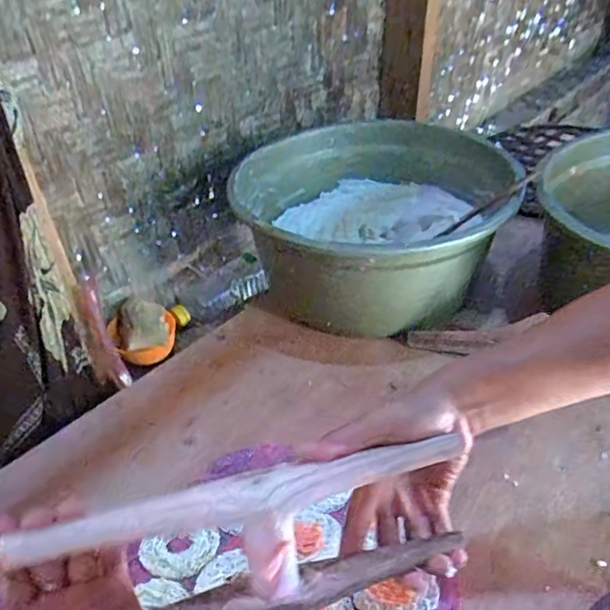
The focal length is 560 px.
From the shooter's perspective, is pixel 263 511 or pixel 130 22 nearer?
pixel 263 511

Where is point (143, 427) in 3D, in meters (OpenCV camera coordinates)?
(-0.203, 0.160, 0.684)

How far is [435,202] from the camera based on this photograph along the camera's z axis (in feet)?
3.301

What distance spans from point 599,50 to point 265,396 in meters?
1.929

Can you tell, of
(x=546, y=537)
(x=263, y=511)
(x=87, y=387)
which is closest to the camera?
(x=263, y=511)

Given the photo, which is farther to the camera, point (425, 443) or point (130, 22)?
point (130, 22)

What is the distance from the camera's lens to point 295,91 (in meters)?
1.143

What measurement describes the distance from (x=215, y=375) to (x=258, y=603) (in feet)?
1.598

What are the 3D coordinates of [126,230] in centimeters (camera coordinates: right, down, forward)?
(-28.2, -10.2, 93.7)

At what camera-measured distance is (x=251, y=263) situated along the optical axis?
3.504 feet

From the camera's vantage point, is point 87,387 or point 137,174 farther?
point 137,174

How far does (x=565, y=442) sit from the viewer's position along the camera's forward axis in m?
0.634

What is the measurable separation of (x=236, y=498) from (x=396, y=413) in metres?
0.127

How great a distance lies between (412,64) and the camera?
1.303 metres

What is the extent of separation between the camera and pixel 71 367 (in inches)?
28.83

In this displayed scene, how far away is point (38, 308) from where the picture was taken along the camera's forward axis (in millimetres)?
685

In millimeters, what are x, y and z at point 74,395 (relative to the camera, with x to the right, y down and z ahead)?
(-308, 129, 738)

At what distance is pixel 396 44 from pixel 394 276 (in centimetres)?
68.7

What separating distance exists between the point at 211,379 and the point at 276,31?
0.614 metres

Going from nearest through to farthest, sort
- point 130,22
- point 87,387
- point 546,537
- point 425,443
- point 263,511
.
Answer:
point 263,511
point 425,443
point 546,537
point 87,387
point 130,22

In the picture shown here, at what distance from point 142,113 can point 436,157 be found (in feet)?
1.549

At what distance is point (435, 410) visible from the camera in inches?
15.22

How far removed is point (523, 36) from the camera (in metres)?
1.727
